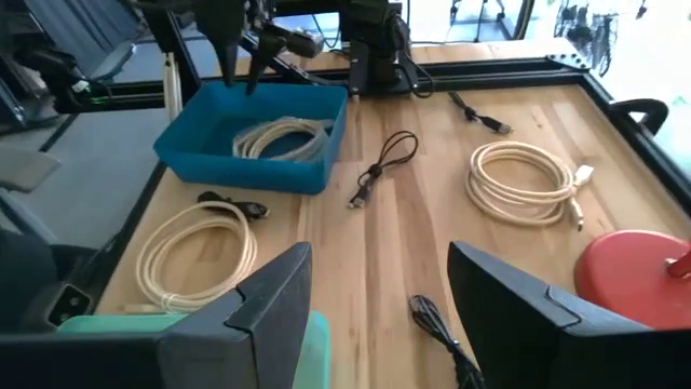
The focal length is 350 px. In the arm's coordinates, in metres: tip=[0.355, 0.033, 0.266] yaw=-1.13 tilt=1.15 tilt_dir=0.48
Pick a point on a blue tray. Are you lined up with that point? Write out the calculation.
Blue tray: at (194, 162)
Spot straight below the gripper: below the picture
Offset right in the picture ≈ -0.245 m
Offset up in the picture ≈ 0.306 m
Picture right, in the arm's axes = (cos(yaw), sin(yaw)) = (cos(-1.13), sin(-1.13)) = (0.427, -0.904)
Picture up, in the arm's axes = (-sin(yaw), cos(yaw)) = (0.904, 0.427)
Move = offset right · picture right + offset up · picture up = -0.245 · (0.427, -0.904) + 0.306 · (0.904, 0.427) = (0.172, 0.352) m
New position = tip + move = (0.355, 0.033) + (0.172, 0.352) = (0.527, 0.385) m
Length of the move = √(0.172² + 0.352²) = 0.392 m
Lined up (within 0.02 m)? 0.392 ≥ 0.02, so no
